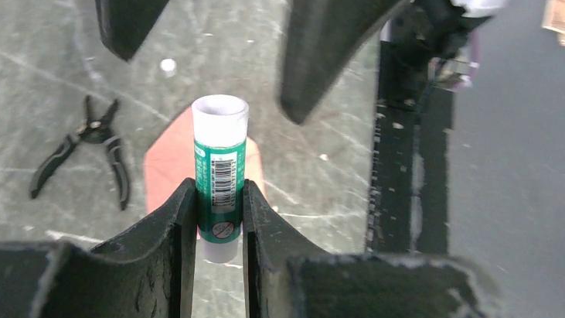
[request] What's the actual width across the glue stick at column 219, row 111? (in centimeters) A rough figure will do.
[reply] 2 cm
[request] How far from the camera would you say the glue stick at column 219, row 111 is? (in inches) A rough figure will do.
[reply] 5 in
